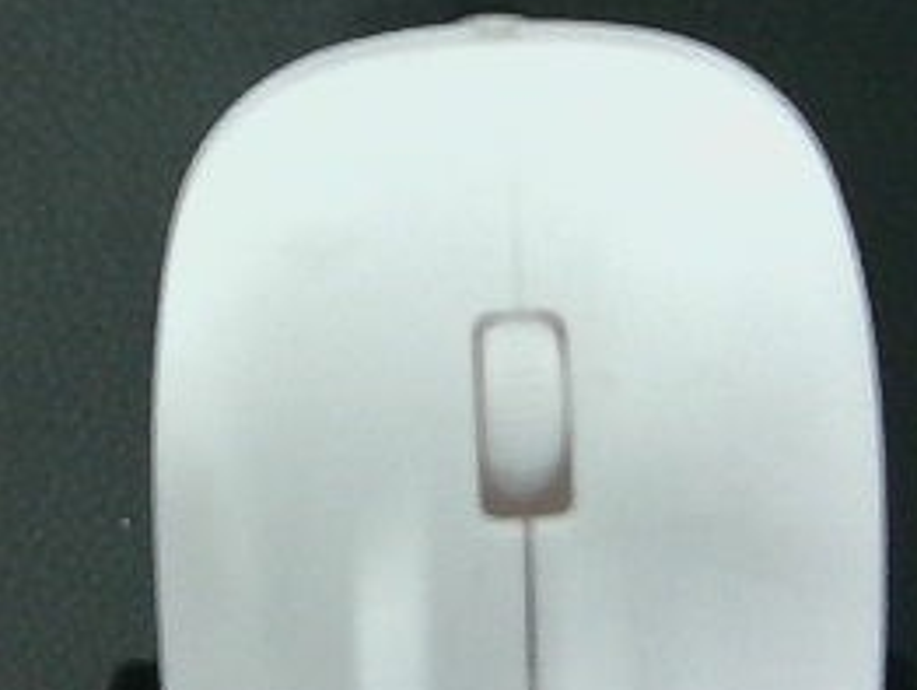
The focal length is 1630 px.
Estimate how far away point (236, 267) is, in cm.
12.6
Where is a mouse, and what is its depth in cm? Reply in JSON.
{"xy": [526, 488], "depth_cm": 12.6}
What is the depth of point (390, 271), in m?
0.12
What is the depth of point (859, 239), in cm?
16.8
